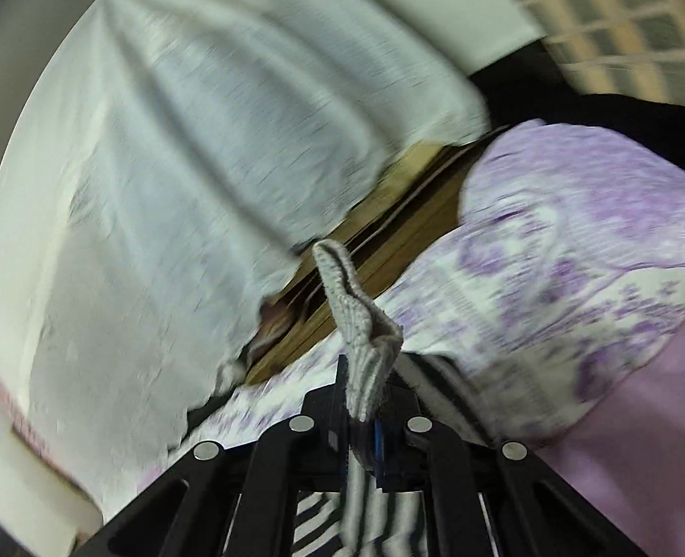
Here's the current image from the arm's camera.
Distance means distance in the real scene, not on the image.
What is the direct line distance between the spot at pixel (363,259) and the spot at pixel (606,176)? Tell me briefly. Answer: Approximately 42.2 centimetres.
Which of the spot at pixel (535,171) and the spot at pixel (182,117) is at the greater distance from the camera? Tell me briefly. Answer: The spot at pixel (182,117) is farther.
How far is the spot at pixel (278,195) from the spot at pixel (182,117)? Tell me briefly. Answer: 25.9 centimetres
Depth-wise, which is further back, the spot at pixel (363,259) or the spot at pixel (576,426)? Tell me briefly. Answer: The spot at pixel (363,259), by depth.
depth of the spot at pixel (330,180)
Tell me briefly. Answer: About 50.0 centimetres from the camera.
